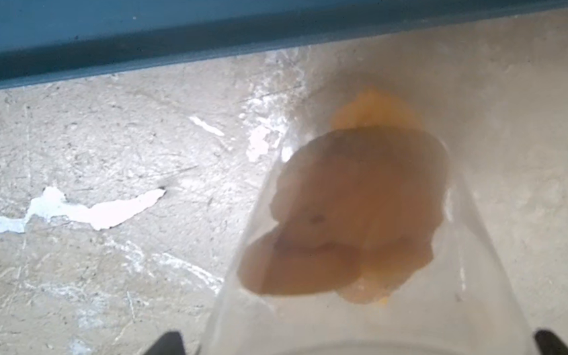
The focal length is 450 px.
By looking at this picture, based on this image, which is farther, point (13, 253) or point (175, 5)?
point (13, 253)

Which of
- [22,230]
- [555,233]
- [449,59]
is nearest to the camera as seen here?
[449,59]

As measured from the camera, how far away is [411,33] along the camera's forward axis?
14.4 cm

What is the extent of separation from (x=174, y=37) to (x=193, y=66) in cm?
1.2

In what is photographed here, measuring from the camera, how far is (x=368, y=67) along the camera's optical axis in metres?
0.152

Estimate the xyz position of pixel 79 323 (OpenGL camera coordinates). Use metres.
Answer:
(-0.081, -0.053, -0.213)

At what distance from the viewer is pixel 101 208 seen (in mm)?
189

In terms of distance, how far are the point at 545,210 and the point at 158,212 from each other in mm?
148

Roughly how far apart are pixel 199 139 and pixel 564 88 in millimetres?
132

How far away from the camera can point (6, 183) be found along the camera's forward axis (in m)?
0.190

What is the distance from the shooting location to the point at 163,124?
17.1cm

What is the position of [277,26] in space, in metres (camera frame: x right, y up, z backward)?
(-0.002, 0.047, -0.145)

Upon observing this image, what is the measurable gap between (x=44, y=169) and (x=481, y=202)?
0.538ft

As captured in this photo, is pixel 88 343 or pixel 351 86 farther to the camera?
pixel 88 343

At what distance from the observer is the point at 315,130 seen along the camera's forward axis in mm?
164

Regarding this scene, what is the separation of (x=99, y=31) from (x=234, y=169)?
0.063 m

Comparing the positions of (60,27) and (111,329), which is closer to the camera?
(60,27)

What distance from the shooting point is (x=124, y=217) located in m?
0.190

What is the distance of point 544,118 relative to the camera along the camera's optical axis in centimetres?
15.0

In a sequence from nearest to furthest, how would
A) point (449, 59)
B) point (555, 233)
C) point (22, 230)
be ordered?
point (449, 59) → point (555, 233) → point (22, 230)

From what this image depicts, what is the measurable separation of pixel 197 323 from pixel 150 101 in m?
0.090

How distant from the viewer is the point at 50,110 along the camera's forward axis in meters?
0.175

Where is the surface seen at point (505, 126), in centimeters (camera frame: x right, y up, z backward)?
(8.0, 1.7, -15.3)
